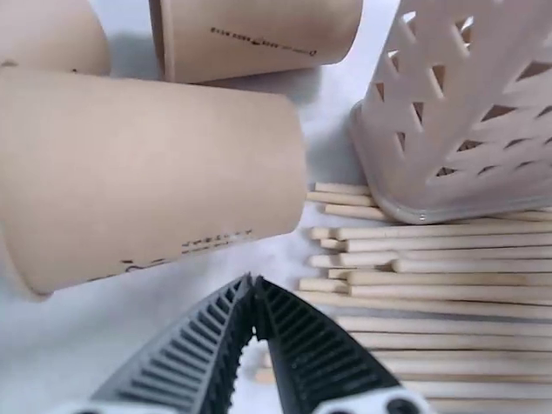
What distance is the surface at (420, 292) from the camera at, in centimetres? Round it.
15 cm.
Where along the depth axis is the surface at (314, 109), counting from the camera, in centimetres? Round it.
19 cm.
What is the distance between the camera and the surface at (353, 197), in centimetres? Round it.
17 cm.
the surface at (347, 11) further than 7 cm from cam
Yes.
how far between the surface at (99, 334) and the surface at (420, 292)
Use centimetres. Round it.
12 cm.
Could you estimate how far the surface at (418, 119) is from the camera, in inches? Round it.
5 in.
